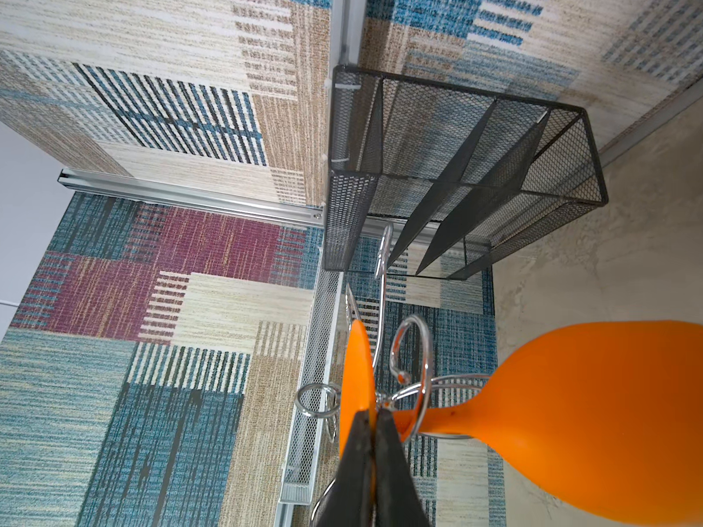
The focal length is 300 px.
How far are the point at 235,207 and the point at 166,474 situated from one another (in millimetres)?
487

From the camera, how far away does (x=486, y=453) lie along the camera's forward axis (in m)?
0.605

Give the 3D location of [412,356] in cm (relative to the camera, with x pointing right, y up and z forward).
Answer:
(13.7, -19.2, 64.7)

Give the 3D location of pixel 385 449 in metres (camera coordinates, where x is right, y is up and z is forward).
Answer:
(0.009, -0.044, 0.075)

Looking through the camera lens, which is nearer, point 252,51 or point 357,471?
point 357,471

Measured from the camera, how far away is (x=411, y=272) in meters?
0.705

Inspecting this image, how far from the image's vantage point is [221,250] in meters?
0.677

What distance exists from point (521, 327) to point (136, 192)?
82.8 centimetres

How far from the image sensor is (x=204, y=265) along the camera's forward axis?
66.3 centimetres

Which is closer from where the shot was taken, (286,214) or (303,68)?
(303,68)

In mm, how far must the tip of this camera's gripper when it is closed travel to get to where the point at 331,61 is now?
328

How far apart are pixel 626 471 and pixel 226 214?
73.4 centimetres

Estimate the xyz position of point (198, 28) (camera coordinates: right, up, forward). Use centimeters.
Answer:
(-16.8, 24.4, 33.8)

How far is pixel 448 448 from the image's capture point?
0.601 metres

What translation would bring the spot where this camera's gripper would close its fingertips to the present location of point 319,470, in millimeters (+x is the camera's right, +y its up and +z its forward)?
(-57, -279, 416)

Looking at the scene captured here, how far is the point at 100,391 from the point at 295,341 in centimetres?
34.8

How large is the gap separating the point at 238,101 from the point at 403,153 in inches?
10.08

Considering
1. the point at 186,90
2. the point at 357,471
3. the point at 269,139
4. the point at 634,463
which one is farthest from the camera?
the point at 269,139

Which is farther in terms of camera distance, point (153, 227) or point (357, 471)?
point (153, 227)

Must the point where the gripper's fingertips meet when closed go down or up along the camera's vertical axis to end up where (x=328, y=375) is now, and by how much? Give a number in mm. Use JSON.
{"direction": "down", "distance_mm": 148}

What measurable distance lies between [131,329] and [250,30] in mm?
552

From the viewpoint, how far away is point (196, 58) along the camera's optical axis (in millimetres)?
372

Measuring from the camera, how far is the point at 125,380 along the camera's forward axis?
22.91 inches

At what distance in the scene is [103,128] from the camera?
51.2 cm

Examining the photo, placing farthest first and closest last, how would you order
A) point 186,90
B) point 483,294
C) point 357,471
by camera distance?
point 483,294 > point 186,90 > point 357,471

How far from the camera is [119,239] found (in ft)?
2.164

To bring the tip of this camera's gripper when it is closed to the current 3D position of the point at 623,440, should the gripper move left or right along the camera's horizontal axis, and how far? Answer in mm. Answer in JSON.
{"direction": "right", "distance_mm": 91}
